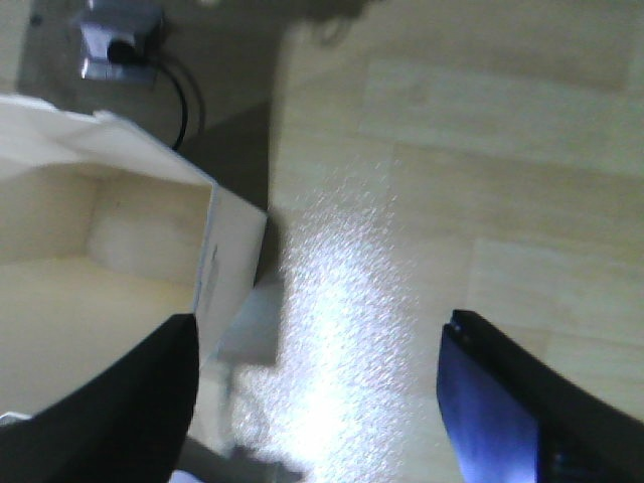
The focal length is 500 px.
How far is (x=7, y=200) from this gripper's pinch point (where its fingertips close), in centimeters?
57.7

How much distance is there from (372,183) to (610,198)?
1.164 feet

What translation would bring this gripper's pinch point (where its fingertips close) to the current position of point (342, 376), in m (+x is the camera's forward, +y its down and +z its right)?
(0.639, 0.202, 0.028)

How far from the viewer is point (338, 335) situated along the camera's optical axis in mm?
761

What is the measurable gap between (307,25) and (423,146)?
26.2 centimetres

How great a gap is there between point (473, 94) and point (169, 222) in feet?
1.675

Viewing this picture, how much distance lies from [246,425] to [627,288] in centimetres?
60.8

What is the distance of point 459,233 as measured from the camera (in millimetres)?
766

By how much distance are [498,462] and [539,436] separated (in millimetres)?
19

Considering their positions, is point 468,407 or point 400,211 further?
point 400,211

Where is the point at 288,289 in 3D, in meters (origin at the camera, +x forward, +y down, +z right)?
(0.767, 0.100, -0.055)

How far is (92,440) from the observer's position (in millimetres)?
69

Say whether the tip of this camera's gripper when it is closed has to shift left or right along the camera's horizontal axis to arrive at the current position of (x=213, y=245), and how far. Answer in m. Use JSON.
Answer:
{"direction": "left", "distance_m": 0.096}

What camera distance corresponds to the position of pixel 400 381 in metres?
0.757

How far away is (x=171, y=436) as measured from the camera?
96 mm

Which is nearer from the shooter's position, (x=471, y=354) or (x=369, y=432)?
(x=471, y=354)

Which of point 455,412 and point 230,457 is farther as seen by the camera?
point 230,457

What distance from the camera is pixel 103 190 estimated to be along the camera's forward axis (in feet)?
2.594

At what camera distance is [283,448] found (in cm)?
76.0

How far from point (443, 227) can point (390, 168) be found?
4.79 inches

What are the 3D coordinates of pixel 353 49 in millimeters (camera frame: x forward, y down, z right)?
(780, -273, 46)

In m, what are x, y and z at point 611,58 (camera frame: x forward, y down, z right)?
(0.757, -0.249, 0.431)

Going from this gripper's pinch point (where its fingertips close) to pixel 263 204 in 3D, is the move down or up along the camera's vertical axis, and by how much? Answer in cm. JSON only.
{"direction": "up", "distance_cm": 6.1}

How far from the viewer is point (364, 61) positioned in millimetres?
779

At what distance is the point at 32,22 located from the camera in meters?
0.779
